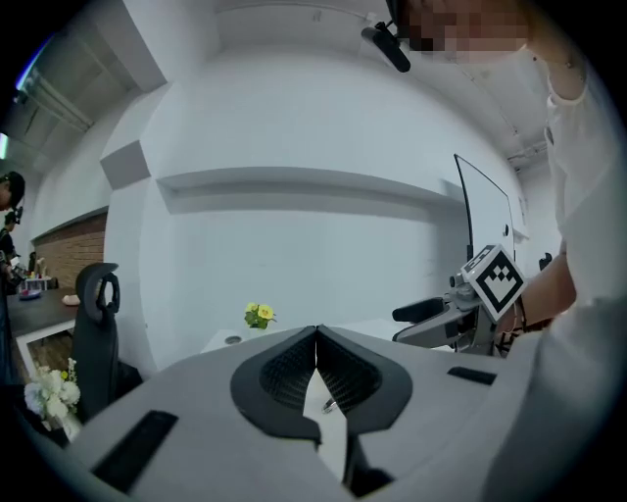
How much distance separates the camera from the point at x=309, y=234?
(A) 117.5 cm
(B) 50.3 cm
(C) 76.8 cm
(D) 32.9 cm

C

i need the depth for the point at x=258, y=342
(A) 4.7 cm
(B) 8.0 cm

B

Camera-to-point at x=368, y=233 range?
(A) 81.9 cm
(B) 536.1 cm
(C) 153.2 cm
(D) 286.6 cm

A

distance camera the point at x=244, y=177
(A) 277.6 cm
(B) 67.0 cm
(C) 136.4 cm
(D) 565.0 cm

B

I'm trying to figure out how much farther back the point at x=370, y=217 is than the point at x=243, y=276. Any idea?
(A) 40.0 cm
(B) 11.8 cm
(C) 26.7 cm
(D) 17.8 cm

B

